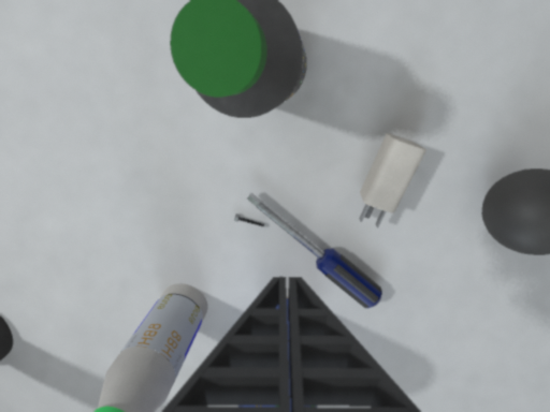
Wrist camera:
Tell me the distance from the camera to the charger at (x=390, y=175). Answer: 21.5 centimeters
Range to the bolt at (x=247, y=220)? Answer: 26.7 centimeters
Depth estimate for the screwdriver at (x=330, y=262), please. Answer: 25.2 centimeters
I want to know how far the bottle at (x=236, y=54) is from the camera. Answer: 10.4 centimeters
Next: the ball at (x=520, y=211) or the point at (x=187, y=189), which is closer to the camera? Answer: the ball at (x=520, y=211)
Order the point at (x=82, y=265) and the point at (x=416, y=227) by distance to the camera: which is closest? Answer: the point at (x=416, y=227)
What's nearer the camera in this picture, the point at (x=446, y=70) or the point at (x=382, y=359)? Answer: the point at (x=446, y=70)
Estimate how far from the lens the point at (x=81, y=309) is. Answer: 32.9 centimeters
